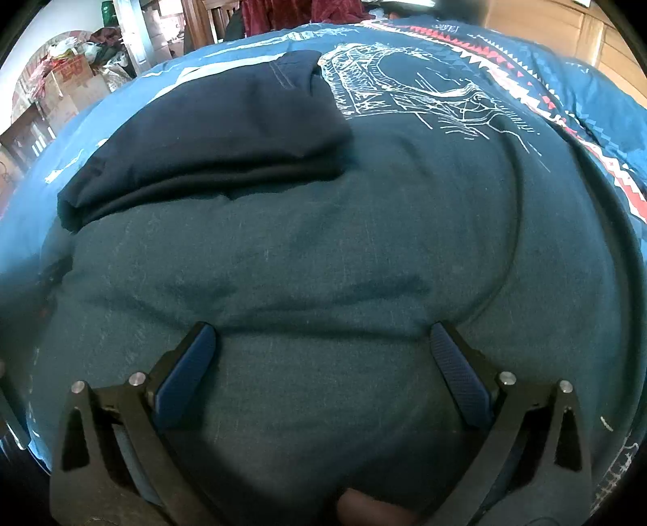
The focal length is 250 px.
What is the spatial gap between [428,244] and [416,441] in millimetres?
81

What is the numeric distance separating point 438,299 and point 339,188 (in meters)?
0.074

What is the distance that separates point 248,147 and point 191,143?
1.92 inches

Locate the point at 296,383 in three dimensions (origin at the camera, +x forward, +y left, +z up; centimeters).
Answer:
(7.8, 0.8, -4.4)

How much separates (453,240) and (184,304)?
0.123 meters

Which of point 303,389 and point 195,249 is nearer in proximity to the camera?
point 303,389

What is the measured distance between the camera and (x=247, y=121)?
149 mm

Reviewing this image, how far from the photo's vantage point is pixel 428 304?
89 mm

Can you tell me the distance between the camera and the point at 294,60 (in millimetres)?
223

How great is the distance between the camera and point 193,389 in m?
0.076

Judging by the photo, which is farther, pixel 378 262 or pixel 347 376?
pixel 378 262

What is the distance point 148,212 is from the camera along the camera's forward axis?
0.128 metres

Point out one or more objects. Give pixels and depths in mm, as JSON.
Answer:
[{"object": "bedspread", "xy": [364, 263], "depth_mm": 101}]

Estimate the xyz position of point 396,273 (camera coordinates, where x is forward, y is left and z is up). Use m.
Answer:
(0.097, -0.031, -0.006)

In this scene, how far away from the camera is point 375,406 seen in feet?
0.236

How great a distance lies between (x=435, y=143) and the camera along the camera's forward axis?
5.36 inches

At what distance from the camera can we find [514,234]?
9.6 cm

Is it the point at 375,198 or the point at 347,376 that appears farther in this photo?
the point at 375,198
